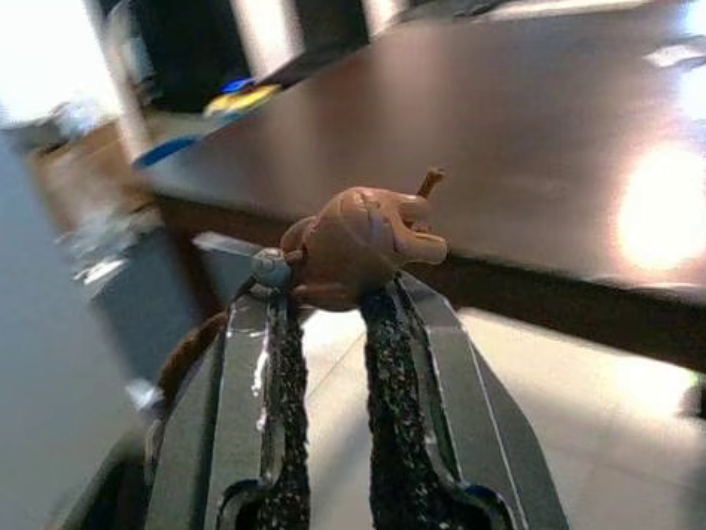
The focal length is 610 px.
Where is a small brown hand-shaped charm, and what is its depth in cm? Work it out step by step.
Location: (344, 252)
Edges: (292, 279), (427, 207)
Size in the image = √((427 − 292)² + (279 − 207)²) = 153 px
Physical size ≈ 2.6 cm
Depth = focal length × physical size ÷ size in the image = 610 × 2.6 ÷ 153 = 10.4 cm
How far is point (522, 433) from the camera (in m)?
0.07
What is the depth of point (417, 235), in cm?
9.9
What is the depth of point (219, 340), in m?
0.09
